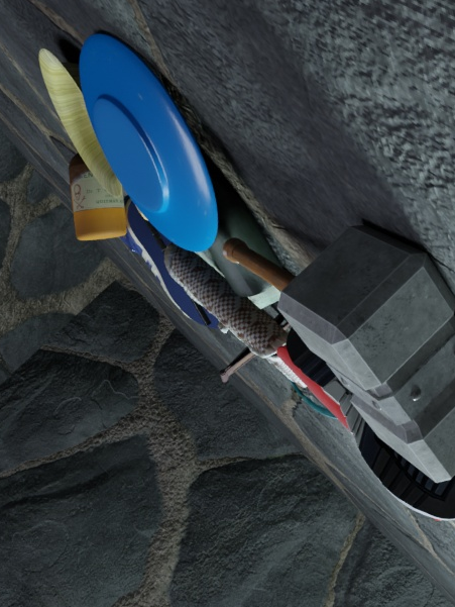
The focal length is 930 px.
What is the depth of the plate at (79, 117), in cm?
105.0
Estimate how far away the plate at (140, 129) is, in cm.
86.8
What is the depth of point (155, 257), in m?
1.290
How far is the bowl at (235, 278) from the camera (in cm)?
110.9
